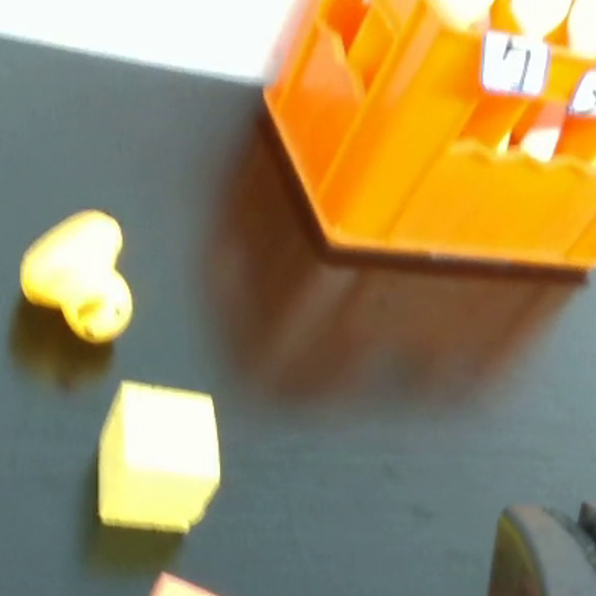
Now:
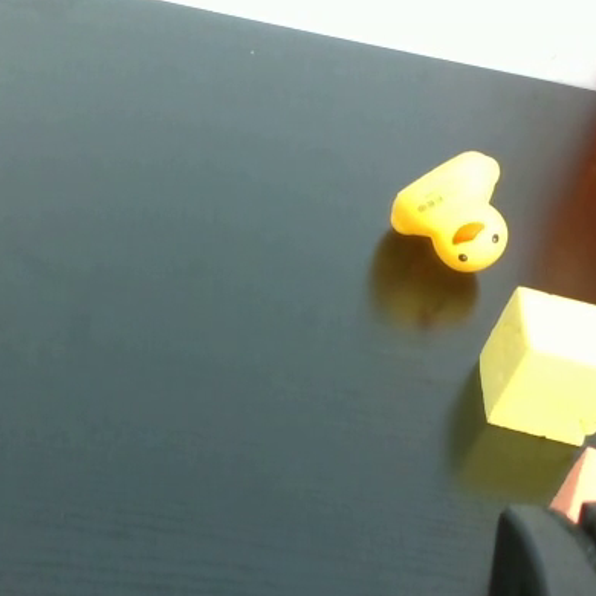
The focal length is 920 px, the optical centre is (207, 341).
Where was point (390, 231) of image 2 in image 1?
[22, 295]
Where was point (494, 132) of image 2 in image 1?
[144, 148]
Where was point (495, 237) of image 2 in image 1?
[117, 311]
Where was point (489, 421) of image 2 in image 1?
[103, 517]
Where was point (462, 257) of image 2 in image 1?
[88, 331]
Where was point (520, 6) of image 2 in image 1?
[170, 3]
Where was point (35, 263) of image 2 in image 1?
out of view
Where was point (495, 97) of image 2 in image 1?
[150, 101]
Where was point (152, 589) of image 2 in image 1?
out of view
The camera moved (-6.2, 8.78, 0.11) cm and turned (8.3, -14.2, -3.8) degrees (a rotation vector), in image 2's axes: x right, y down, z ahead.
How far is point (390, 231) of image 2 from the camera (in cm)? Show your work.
Match in image 1: (22, 295)
Lens distortion: small
Corrected for the turn = (22, 295) rotated by (-8.3, 14.2, 3.8) degrees = (252, 424)
Disparity in y = 424 − 231 = 193 px
Pixels from centre = 424 − 341 = 83 px
Depth = (focal length × move down − pixels from centre × move ahead) / disparity = (920 × 8.78 − 83 × 0.11) / 193 = (8077.6 − 9.13) / 193 = 8068.47 / 193 = 41.8 cm
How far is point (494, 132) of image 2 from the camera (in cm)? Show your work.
Match in image 1: (144, 148)
Lens distortion: small
Corrected for the turn = (144, 148) rotated by (-8.3, 14.2, 3.8) degrees = (382, 287)
Disparity in y = 287 − 132 = 155 px
Pixels from centre = 287 − 341 = -54 px
Depth = (focal length × move down − pixels from centre × move ahead) / disparity = (920 × 8.78 − (-54) × 0.11) / 155 = (8077.6 − (-5.94)) / 155 = 8083.54 / 155 = 52.2 cm
